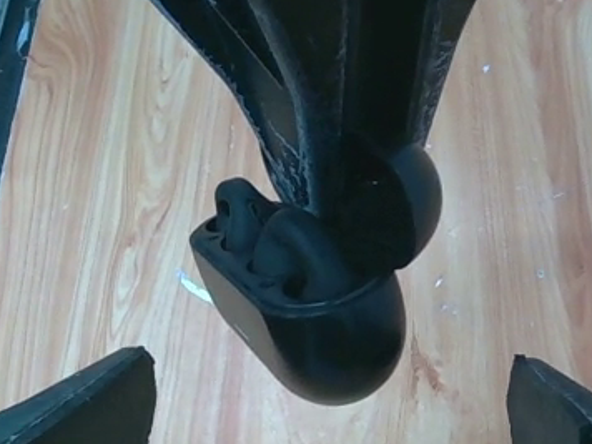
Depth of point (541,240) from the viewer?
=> 11.1 inches
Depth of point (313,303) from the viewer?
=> 4.4 inches
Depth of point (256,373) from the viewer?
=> 11.2 inches
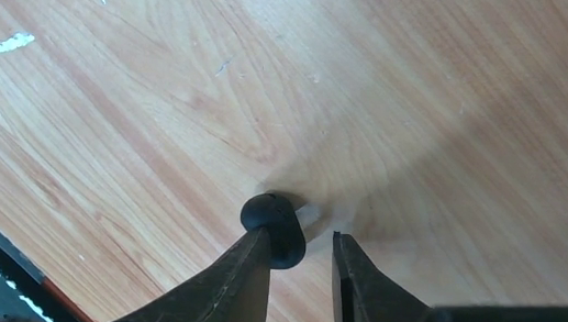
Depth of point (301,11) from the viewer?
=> 5.0 inches
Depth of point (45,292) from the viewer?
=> 10.9 inches
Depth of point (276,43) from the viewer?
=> 5.3 inches
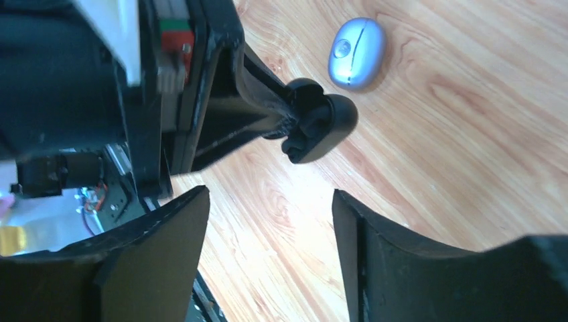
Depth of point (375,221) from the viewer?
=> 3.7 inches
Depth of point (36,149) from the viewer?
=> 3.6 inches
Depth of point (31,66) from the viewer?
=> 3.1 inches
